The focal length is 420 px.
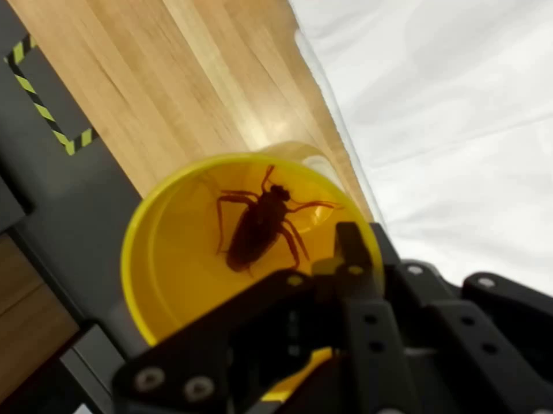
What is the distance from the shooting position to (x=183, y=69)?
1.408 ft

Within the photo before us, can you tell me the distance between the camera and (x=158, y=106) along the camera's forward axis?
1.518 feet

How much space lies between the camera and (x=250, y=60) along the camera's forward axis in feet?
1.30

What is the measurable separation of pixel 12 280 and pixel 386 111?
2.49 meters

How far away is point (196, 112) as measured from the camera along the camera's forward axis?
448 mm

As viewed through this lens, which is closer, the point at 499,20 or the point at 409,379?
the point at 409,379

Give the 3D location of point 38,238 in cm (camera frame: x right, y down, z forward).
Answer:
(-132.4, 17.5, 238.8)

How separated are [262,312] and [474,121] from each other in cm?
30.8

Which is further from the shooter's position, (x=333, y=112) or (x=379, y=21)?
(x=333, y=112)

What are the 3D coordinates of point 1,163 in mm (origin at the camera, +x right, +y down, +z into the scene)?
(-1410, -224, 2207)

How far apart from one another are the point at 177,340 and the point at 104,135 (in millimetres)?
469

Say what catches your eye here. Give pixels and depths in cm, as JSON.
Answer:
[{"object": "yellow cup", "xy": [171, 265], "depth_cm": 17.8}]

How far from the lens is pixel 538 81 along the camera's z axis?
1.039ft

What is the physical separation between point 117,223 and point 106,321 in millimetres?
770

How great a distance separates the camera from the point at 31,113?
6.444ft

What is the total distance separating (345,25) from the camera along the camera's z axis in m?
0.34

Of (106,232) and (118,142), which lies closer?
(118,142)

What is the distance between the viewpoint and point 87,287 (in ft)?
8.01
